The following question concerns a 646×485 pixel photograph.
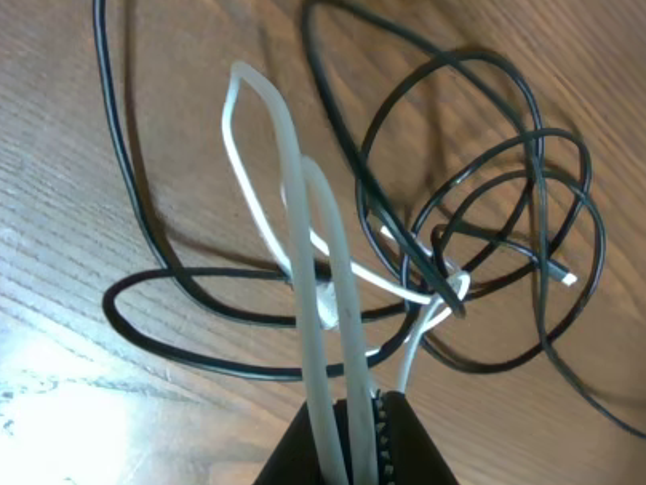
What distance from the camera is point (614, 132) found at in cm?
32.8

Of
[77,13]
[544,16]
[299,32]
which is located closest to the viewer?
[77,13]

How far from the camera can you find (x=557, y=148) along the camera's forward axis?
1.046 feet

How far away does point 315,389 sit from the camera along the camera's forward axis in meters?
0.091

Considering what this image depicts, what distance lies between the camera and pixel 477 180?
30.7 cm

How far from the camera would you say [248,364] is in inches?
11.65

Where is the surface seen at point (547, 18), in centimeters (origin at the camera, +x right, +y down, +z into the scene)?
(13.1, -13.1, 29.3)

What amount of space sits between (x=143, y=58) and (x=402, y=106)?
0.433ft

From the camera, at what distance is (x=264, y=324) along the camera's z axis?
0.957 ft

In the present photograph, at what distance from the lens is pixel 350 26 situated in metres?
0.262

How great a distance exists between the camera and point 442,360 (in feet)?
1.101

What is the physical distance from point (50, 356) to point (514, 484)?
332mm

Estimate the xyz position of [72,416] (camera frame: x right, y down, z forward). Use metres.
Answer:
(-0.128, 0.090, 0.275)

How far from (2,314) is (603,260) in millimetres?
363

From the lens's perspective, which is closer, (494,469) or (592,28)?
(592,28)

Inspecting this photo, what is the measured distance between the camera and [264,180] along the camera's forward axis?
27.1 centimetres

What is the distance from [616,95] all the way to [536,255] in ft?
0.378

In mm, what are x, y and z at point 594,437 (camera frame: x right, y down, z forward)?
(217, 156, 402)

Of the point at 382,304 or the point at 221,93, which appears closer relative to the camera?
the point at 221,93

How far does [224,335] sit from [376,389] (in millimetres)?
104

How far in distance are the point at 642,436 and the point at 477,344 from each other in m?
0.206

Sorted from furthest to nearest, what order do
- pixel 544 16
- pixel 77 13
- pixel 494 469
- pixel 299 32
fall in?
pixel 494 469, pixel 544 16, pixel 299 32, pixel 77 13

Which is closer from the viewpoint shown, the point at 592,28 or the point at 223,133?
the point at 223,133
